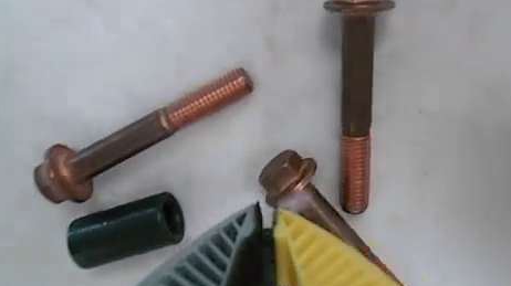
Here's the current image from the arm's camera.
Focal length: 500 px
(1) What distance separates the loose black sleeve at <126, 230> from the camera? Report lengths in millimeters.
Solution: It's about 171 mm away.
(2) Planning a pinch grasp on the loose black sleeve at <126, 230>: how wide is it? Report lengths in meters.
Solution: I'd say 0.018 m.
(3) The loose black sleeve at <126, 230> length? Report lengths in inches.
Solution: It measures roughly 1.6 in.
